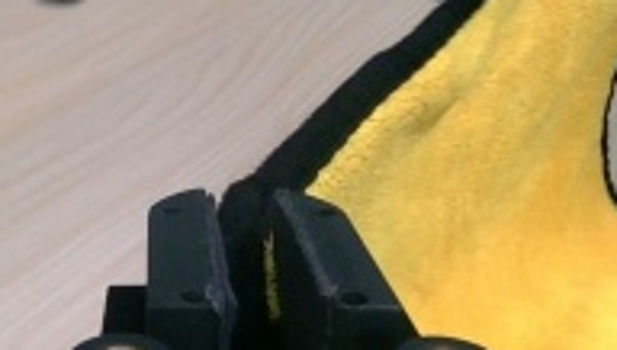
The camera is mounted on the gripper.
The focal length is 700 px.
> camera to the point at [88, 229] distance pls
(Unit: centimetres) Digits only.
35.1
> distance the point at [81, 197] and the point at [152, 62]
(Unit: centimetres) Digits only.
14.8
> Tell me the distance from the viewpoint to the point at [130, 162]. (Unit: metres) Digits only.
0.398
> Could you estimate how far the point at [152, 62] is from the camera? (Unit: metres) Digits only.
0.483
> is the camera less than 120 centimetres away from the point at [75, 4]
yes
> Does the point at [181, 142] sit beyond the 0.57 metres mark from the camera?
no
